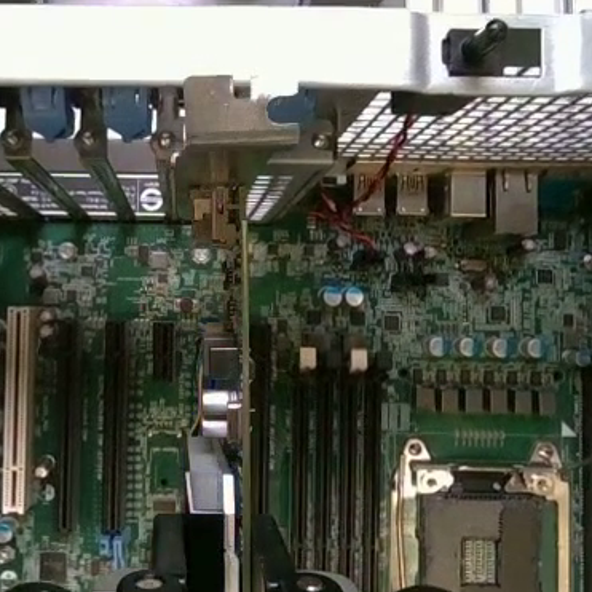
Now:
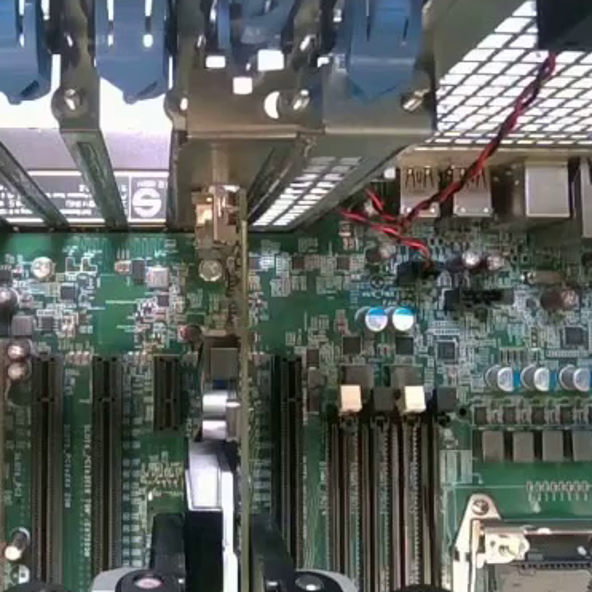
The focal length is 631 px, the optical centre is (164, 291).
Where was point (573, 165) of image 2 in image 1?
[490, 175]
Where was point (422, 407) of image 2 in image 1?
[364, 366]
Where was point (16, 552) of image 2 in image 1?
[44, 472]
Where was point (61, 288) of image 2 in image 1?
[82, 267]
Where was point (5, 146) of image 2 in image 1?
[39, 163]
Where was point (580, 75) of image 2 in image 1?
[458, 116]
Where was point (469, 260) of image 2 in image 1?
[409, 250]
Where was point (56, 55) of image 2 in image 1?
[78, 109]
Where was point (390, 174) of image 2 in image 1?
[342, 181]
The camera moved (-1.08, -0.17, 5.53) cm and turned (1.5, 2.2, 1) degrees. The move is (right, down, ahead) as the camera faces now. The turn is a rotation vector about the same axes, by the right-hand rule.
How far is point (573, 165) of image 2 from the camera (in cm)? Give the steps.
Same point in image 1: (490, 175)
Lens distortion: small
Without the rotation = (490, 175) rotated by (-1.5, -2.2, -1) degrees = (457, 189)
Disparity in x = 457 - 573 = -116 px
Pixels from centre = 457 - 164 = 293 px
Depth = (focal length * move right - pixels from centre * move ahead) / disparity = (631 * (-1.08) - 293 * 5.53) / (-116) = (-681.48 - 1620.29) / (-116) = -2301.77 / (-116) = 19.8 cm
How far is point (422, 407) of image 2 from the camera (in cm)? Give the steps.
Same point in image 1: (364, 366)
Lens distortion: small
Without the rotation = (364, 366) rotated by (-1.5, -2.2, -1) degrees = (340, 379)
Disparity in x = 340 - 422 = -82 px
Pixels from centre = 340 - 164 = 176 px
Depth = (focal length * move right - pixels from centre * move ahead) / disparity = (631 * (-1.08) - 176 * 5.53) / (-82) = (-681.48 - 973.28) / (-82) = -1654.76 / (-82) = 20.2 cm
